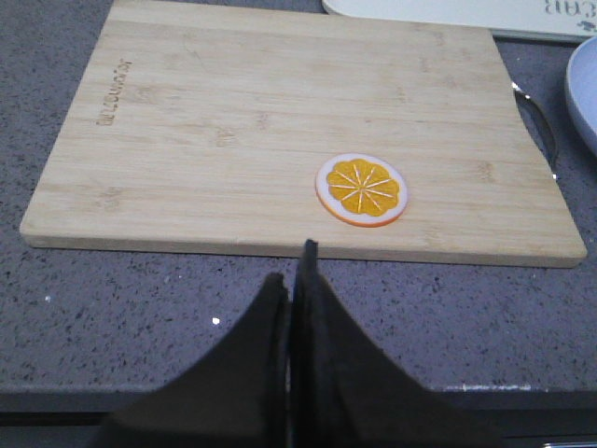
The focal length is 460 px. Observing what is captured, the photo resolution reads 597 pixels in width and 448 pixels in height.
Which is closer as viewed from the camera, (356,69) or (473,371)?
(473,371)

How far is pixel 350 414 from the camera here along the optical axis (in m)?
0.062

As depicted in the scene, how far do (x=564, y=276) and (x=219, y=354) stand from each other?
27.2 centimetres

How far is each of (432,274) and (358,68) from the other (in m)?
0.179

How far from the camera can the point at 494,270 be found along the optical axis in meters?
0.283

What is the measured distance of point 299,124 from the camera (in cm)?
32.3

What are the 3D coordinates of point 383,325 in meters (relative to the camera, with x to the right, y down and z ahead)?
(0.047, 0.067, 0.254)

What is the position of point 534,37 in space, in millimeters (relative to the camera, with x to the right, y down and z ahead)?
(223, -156, 436)

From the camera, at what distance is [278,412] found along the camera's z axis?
0.076 m

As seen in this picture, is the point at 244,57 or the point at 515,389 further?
the point at 244,57

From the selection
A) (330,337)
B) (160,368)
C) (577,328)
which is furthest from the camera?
(577,328)

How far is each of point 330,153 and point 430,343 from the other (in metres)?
0.134

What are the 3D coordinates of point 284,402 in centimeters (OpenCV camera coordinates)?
(-0.3, 3.9, 9.0)

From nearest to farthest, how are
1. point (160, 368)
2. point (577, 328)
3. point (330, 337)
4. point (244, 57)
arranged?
point (330, 337) → point (160, 368) → point (577, 328) → point (244, 57)

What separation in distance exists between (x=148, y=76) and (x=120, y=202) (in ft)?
0.382

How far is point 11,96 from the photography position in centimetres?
33.7

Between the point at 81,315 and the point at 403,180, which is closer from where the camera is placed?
the point at 81,315

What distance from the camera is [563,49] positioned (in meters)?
0.441

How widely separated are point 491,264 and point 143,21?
323 mm

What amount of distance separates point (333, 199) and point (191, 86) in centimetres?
14.3

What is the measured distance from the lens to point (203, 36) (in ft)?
1.228

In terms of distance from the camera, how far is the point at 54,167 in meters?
0.280

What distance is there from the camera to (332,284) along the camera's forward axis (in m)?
0.266
